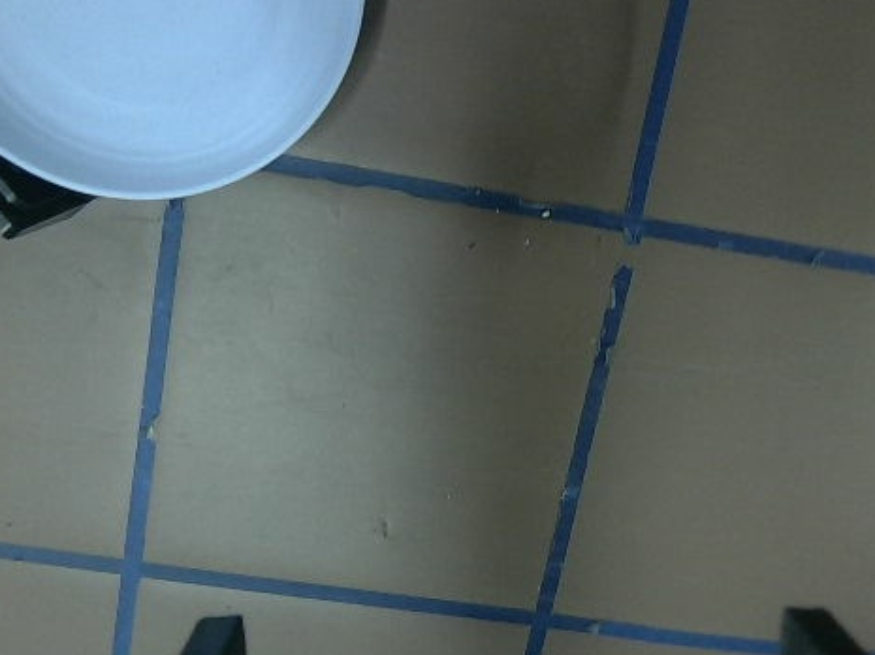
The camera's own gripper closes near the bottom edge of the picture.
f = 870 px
How far must I push the gripper forward so the fingertips line up with the plate at pixel (138, 31)?
27.5 centimeters ahead.
Compute the x-y correction (tool frame, no approach) needed to point the gripper at the plate at pixel (138, 31).
It needs 15.7 centimeters to the left and 16.6 centimeters up.
